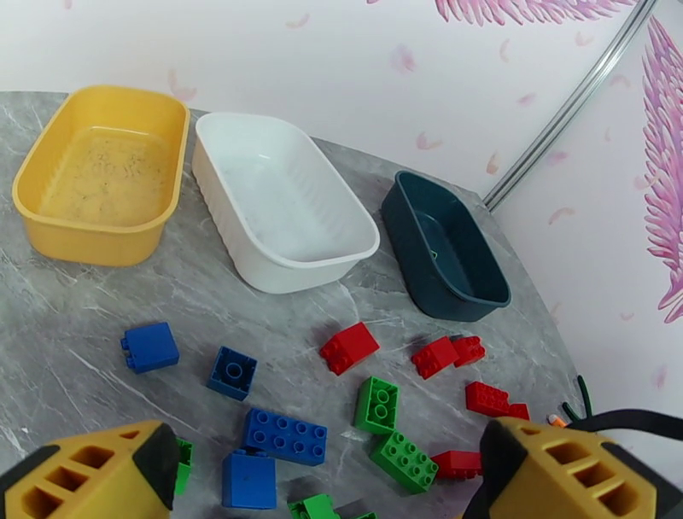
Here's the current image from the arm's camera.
What's the spatial distance between pixel <597, 207> and pixel <256, 39> in inches? Just the number. Answer: 30.5
Note to self: check how much farther pixel <597, 207> is from the camera than pixel <385, 272>. Answer in inches. Just the number. Answer: 6.7
Depth check: is pixel <248, 157> in front of the blue bricks @ <286, 435> from the camera's point of view? Answer yes or no. Answer: No.
From where the camera sits, does pixel <256, 39> lie nearer than pixel <155, 351>? Answer yes or no. Answer: No.
Guess how far pixel <472, 23> is from the lens. Answer in inches. Just the number. Answer: 18.9
Pixel <472, 23> from the blue bricks @ <286, 435>, distance in inches? Just the number. Answer: 26.4
